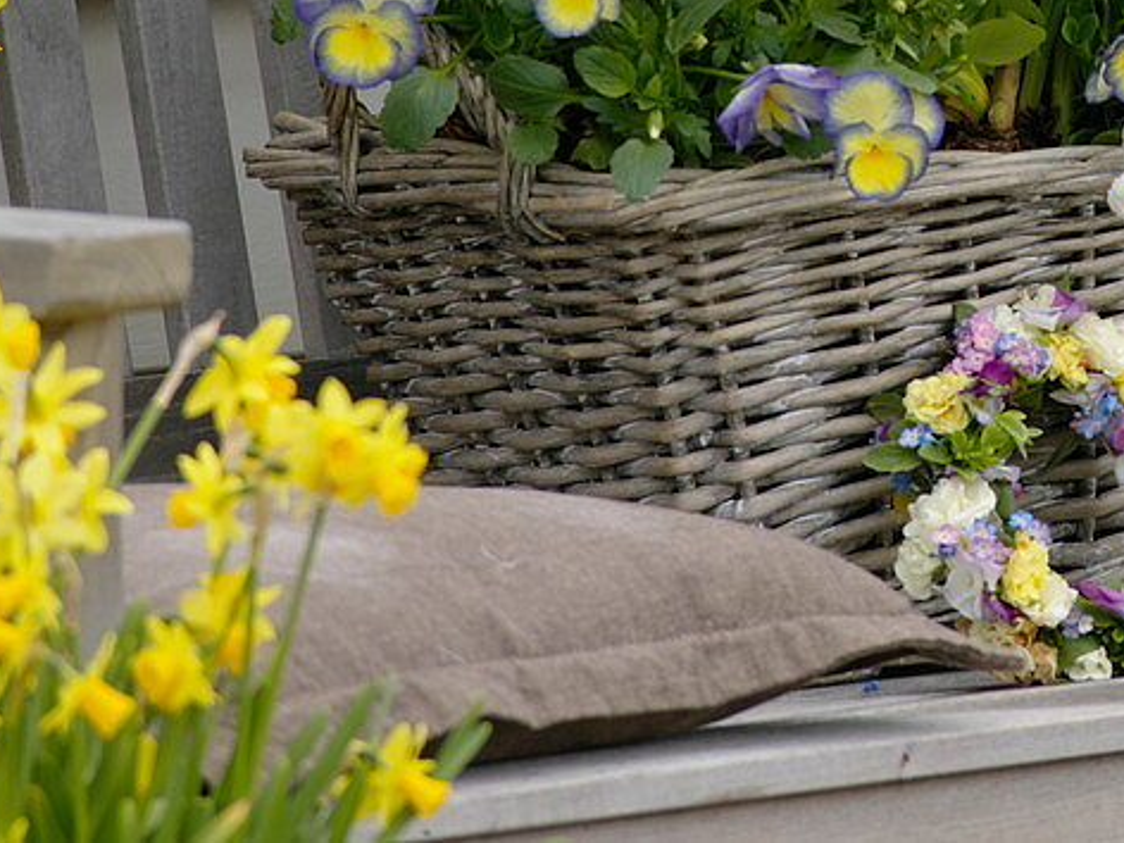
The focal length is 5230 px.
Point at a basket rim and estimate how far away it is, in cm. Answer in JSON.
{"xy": [979, 165], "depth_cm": 192.7}
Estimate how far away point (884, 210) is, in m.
1.92
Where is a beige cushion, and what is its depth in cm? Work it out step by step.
Position in the image: (558, 610)
Opposite edges: (125, 579), (1006, 658)
Size in pixels = sqrt((1006 - 125)^2 + (658 - 579)^2) = 885 px
Actual size: about 30.1 cm
Depth = focal length * actual size / size in pixels = 5230 * 30.1 / 885 = 177.9 cm
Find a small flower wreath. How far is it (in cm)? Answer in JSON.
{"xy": [1115, 420], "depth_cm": 193.6}
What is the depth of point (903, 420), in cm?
192.8
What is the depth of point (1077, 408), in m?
1.95
